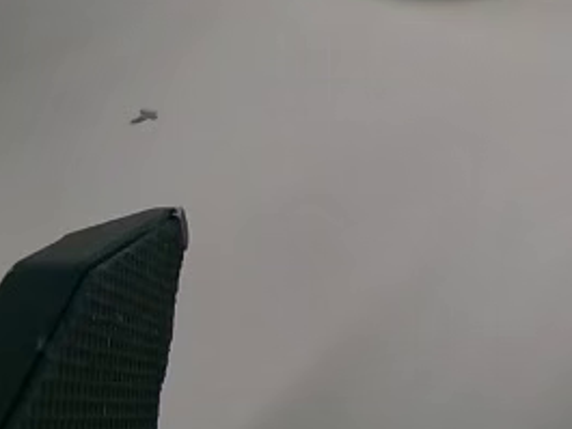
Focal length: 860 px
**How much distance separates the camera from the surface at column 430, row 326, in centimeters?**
21.3 centimeters.

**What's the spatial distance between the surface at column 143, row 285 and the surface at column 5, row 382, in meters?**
About 0.026 meters.

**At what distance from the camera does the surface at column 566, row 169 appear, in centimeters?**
I'd say 25.0 centimeters.

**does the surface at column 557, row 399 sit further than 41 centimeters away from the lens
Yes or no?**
No.

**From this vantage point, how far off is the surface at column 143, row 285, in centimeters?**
Depth: 9.2 centimeters.

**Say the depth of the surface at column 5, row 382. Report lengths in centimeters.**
Around 6.7 centimeters.

